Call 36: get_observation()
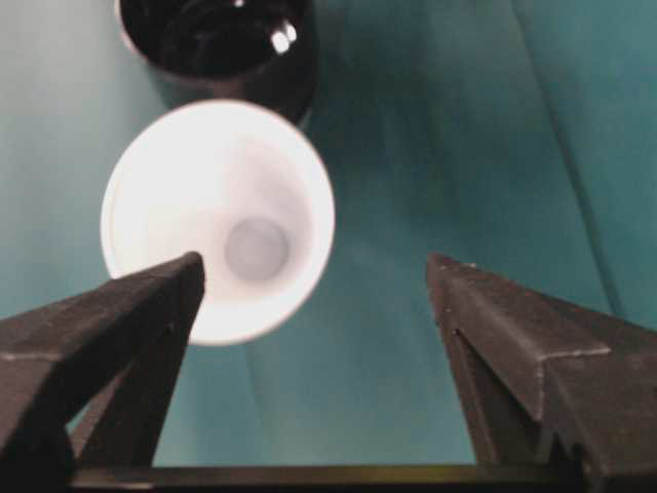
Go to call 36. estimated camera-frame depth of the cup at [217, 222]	28.9 centimeters
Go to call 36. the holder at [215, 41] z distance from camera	31.3 centimeters
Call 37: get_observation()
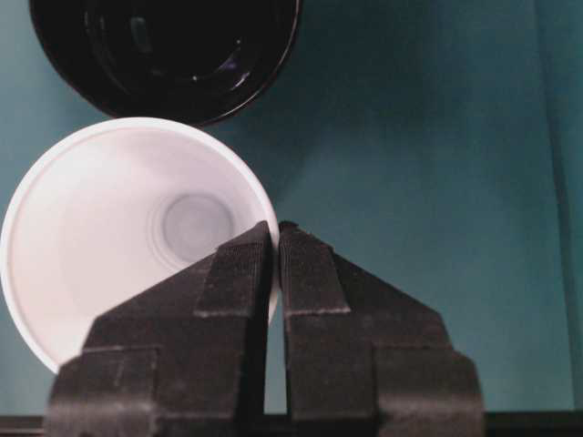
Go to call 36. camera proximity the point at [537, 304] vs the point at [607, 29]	the point at [537, 304]
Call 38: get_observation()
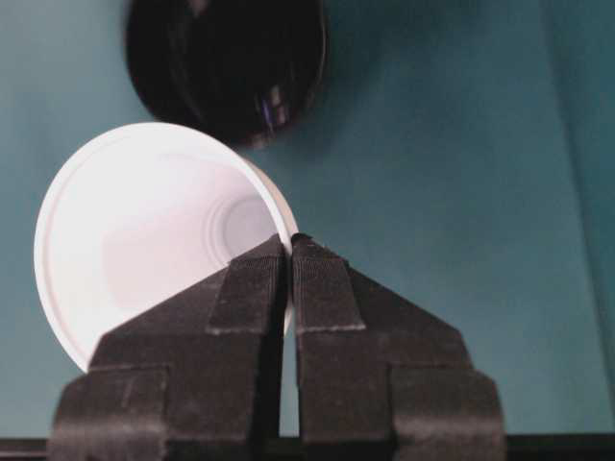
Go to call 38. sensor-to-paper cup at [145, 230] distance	19.1 centimeters
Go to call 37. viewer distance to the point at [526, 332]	24.0 centimeters
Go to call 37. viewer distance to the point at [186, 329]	8.6 centimeters
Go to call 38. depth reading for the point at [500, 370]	29.3 centimeters
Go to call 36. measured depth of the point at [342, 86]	30.4 centimeters
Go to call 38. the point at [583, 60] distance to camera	26.3 centimeters
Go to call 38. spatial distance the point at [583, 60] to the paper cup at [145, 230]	19.5 centimeters
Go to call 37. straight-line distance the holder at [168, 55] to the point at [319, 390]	16.9 centimeters
